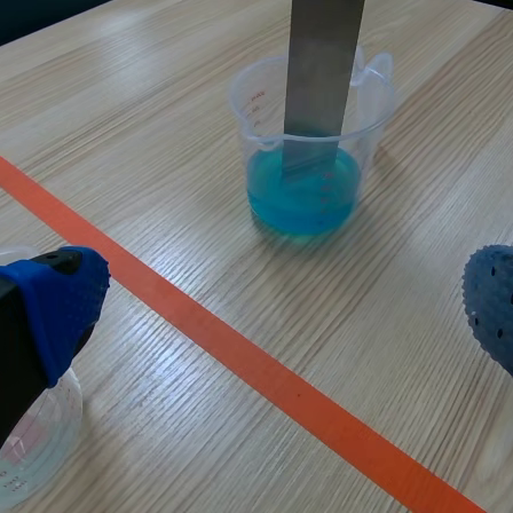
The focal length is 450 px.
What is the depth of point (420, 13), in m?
0.506
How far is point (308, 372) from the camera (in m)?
0.232
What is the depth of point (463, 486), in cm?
19.5
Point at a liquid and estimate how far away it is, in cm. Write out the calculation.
Position in the image: (312, 203)
Edge pixels: (247, 190), (357, 192)
Span in the image = √((357 - 247)² + (192 - 190)²) = 110 px
Actual span ≈ 6.7 cm
Distance from the camera = focal length · actual span / span in the image = 450 · 6.7 / 110 = 27.4 cm
